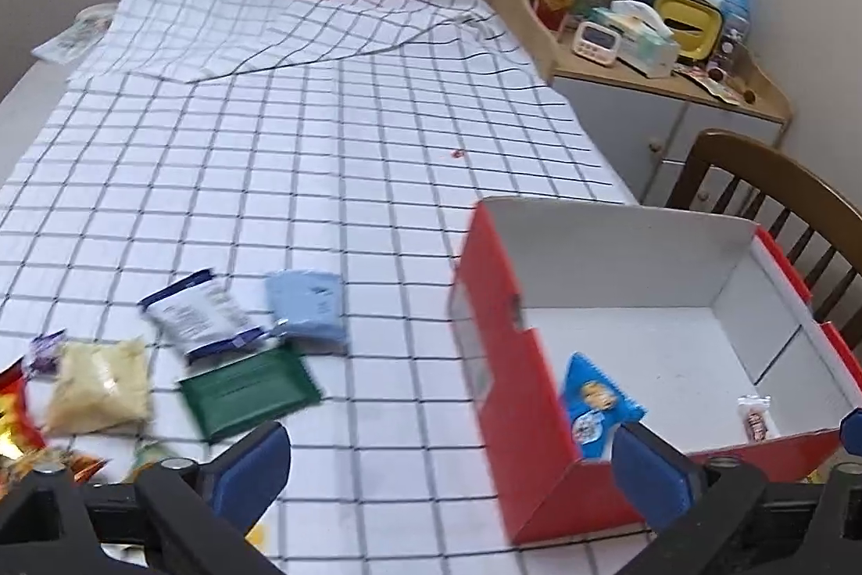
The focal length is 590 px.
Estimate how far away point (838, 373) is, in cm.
39.1
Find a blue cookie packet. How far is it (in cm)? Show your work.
Position in the image: (303, 300)
Edge pixels: (273, 314), (343, 307)
Size in the image = √((343 − 273)² + (314 − 307)²) = 70 px
Physical size ≈ 5.2 cm
Distance from the camera = focal length × physical size / size in the image = 590 × 5.2 / 70 = 43.8 cm
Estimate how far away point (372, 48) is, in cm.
83.9
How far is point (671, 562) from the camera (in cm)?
6.7
